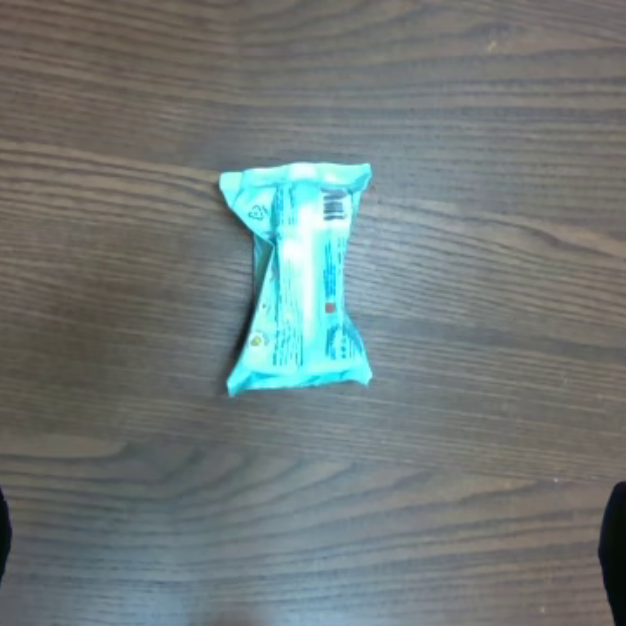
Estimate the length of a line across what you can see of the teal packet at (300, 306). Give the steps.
True size ≈ 12.4 cm
Opposite edges: (294, 164), (304, 386)
Size in the image = sqrt((304 - 294)^2 + (386 - 164)^2) = 222 px
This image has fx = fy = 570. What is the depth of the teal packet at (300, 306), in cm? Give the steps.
Depth = focal length * true size / size in the image = 570 * 12.4 / 222 = 31.8 cm
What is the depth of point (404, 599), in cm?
34.8
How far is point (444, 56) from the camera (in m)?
0.345
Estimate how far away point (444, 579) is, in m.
0.351
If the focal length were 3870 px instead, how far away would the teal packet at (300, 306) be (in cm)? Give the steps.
Depth = focal length * true size / size in the image = 3870 * 12.4 / 222 = 216.2 cm
